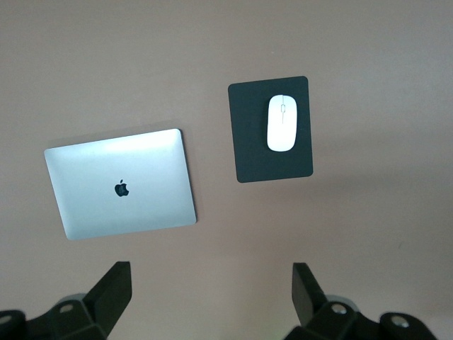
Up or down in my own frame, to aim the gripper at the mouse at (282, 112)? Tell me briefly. It's up.
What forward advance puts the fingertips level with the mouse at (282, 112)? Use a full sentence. Along the tool axis, the mouse at (282, 112) sits beyond the tool tip by 39.7 centimeters.
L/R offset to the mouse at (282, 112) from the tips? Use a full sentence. With respect to the gripper tips, the lateral displacement of the mouse at (282, 112) is 11.6 centimeters right.
